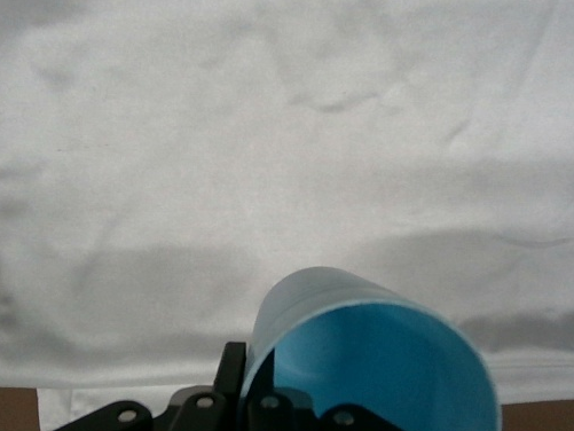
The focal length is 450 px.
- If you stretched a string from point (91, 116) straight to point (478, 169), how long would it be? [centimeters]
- 27.8 centimeters
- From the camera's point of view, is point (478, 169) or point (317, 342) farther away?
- Point (478, 169)
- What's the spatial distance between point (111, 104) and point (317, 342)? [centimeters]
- 21.8 centimeters
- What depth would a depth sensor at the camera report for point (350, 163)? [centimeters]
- 31.8 centimeters
